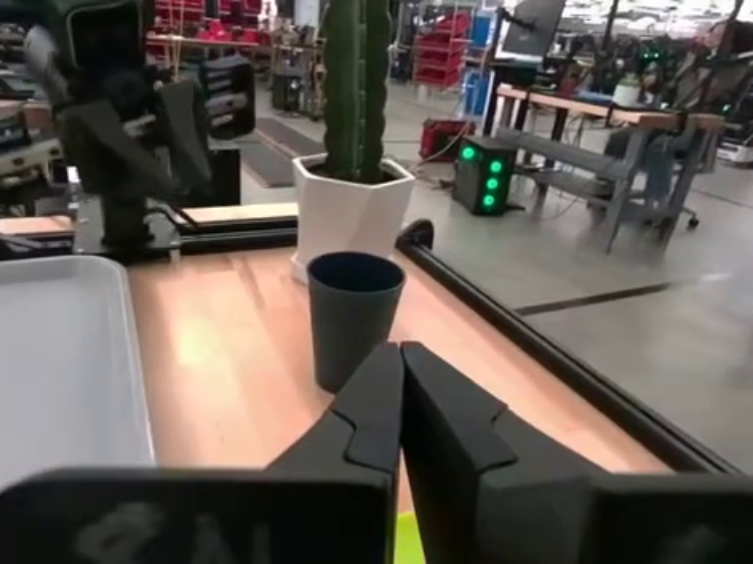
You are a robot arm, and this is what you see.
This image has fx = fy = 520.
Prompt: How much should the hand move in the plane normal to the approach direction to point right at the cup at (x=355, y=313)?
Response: Left by 0.5 cm; down by 10.7 cm

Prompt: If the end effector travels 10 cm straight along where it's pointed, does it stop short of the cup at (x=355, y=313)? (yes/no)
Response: Yes

